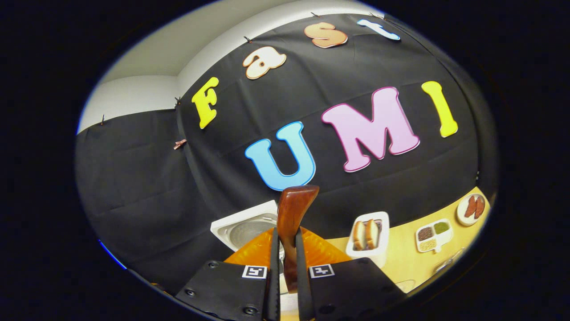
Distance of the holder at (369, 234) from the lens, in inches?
about 12.4 in

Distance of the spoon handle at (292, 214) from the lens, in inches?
about 4.3 in

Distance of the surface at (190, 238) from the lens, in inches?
about 29.9 in

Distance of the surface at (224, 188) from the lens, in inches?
about 33.3 in

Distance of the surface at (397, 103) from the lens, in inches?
about 16.0 in

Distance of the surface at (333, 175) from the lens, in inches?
about 24.2 in

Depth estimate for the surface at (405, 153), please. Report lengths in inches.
about 17.5 in

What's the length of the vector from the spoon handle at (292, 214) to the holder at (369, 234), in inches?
about 14.4 in

